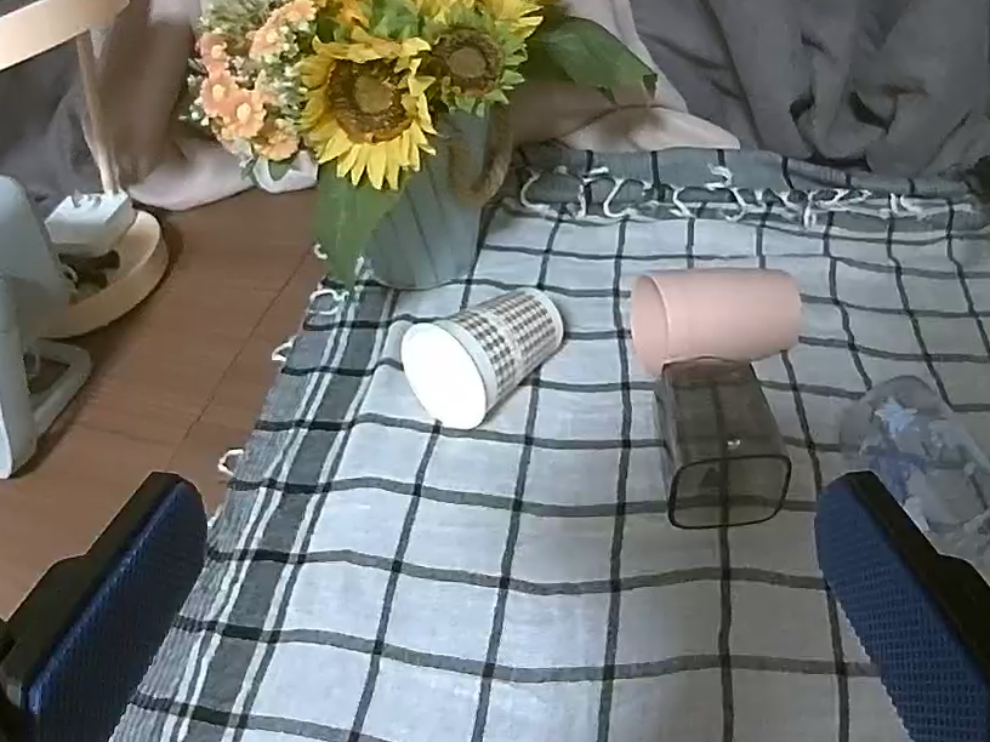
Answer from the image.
Between the checked cloth at pixel (x=447, y=694) and the paper cup at pixel (x=467, y=360), the object deeper in the scene is the paper cup.
To fit around the paper cup at pixel (x=467, y=360), the fingers should spread 5.9 centimetres.
At full length, the paper cup at pixel (x=467, y=360) measures close to 10.9 centimetres.
The range from the camera to the pink cup at pixel (x=737, y=315) is 46.7 centimetres.
